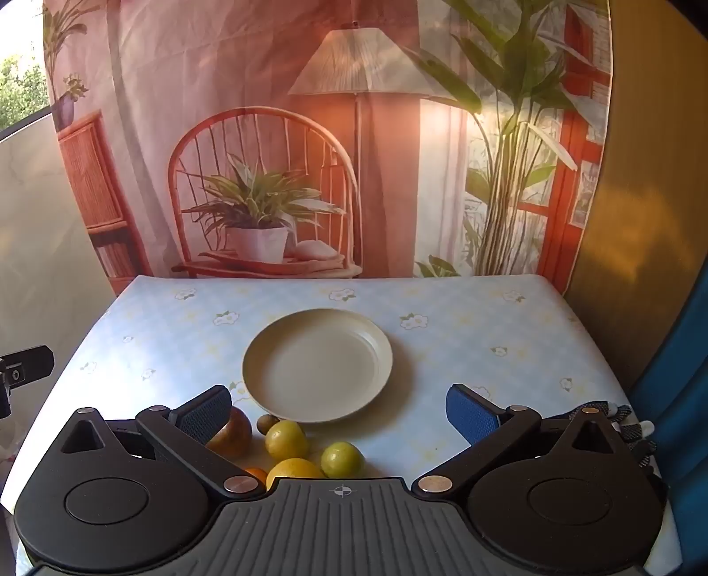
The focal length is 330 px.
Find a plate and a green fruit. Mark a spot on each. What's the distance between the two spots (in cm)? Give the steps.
Plate: at (318, 364), depth ≈ 44.2 cm
Green fruit: at (343, 461), depth ≈ 29.2 cm
Offset across the image ≈ 7.6 cm
Depth offset = 44.2 - 29.2 = 15.0 cm
Distance = sqrt(offset across the image^2 + depth offset^2) = sqrt(7.6^2 + 15.0^2) = 16.8 cm
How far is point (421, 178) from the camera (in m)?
0.563
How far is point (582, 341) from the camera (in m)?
0.433
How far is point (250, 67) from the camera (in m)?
0.443
